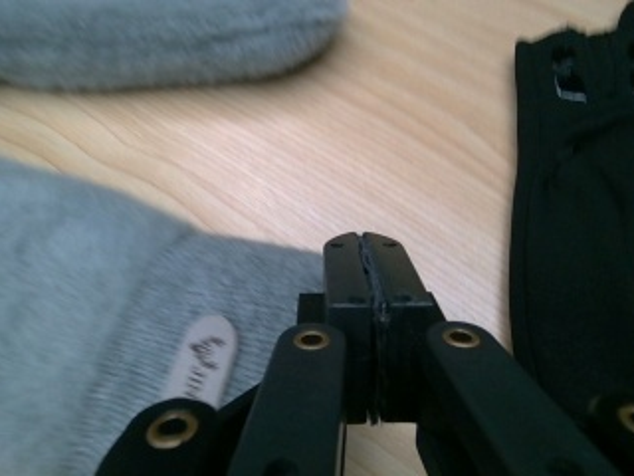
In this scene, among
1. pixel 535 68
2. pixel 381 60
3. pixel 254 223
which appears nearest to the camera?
pixel 254 223

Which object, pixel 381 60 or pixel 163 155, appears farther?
pixel 381 60

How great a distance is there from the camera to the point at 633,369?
0.418ft

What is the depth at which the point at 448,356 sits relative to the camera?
0.214 ft

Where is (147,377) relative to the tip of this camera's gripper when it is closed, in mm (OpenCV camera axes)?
(-57, 32, 8)

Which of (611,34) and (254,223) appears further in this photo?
(611,34)

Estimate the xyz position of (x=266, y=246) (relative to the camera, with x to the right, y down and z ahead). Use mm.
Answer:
(-18, 3, 157)

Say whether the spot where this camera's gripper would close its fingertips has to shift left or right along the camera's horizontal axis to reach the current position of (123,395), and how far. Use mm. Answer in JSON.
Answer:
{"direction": "left", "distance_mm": 63}

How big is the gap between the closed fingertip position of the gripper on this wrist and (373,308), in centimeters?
3.3

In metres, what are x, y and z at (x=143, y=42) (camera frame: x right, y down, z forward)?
(-0.074, -0.083, 0.183)

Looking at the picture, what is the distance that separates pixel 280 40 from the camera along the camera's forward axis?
0.18 meters

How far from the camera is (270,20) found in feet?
0.59

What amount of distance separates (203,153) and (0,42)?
0.10m

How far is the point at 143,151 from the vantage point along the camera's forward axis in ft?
0.62

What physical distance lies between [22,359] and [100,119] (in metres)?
0.12

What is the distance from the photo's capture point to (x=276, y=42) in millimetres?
185

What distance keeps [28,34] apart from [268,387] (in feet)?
0.66

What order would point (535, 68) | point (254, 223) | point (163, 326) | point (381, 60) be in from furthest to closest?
1. point (381, 60)
2. point (535, 68)
3. point (254, 223)
4. point (163, 326)

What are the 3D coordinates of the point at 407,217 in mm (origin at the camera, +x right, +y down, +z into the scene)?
(36, -8, 170)

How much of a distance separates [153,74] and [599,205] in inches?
7.49

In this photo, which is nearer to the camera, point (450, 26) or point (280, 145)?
point (280, 145)

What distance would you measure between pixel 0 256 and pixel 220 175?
0.08m

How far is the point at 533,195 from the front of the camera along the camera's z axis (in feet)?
0.53

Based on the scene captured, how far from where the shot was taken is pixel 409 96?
200 mm

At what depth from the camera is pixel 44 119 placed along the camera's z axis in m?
0.20

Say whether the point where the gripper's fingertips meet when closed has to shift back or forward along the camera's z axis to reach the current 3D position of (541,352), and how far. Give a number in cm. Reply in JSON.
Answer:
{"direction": "forward", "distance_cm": 2.3}

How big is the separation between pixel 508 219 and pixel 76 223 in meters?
0.17
